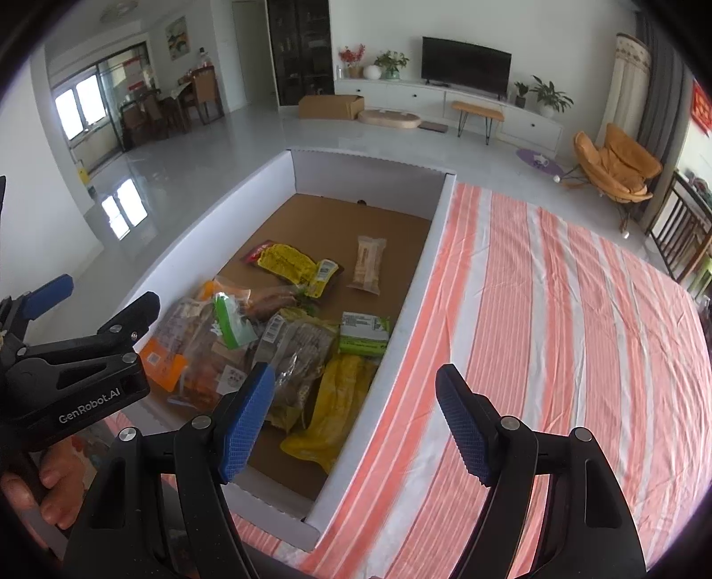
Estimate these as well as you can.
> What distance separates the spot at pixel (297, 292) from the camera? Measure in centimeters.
The spot at pixel (297, 292) sits about 36.6 centimeters away.
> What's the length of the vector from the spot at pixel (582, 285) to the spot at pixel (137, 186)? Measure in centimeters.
I'd say 333.6 centimeters.
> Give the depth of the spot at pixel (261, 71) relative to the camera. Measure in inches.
It's 112.7 inches away.
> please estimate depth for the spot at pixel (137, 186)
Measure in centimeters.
Roughly 203.4 centimeters from the viewpoint.
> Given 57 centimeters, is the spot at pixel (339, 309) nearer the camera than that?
Yes.
